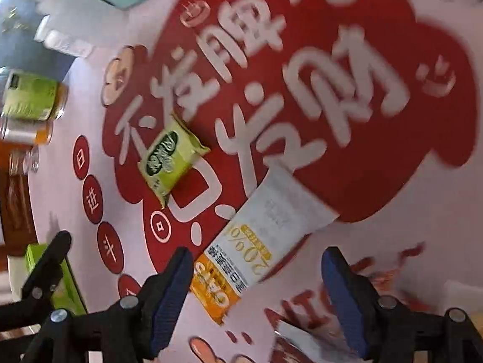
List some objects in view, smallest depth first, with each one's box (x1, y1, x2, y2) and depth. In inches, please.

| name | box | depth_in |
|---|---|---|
| white and orange snack packet | [191, 165, 338, 324] | 6.1 |
| green snack packet | [138, 114, 210, 208] | 7.4 |

